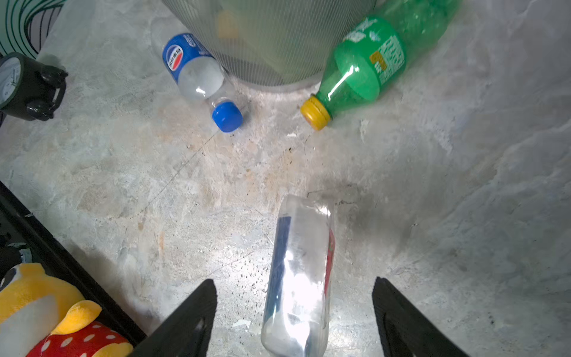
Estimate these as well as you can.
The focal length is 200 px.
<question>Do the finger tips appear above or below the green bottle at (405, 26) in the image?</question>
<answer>In the image, the finger tips are below the green bottle at (405, 26).</answer>
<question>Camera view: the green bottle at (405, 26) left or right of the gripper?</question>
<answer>Right.</answer>
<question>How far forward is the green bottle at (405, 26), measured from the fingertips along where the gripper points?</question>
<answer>The green bottle at (405, 26) is 16.0 cm ahead.</answer>
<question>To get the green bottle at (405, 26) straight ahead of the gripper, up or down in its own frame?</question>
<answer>It's up in the gripper's frame.</answer>
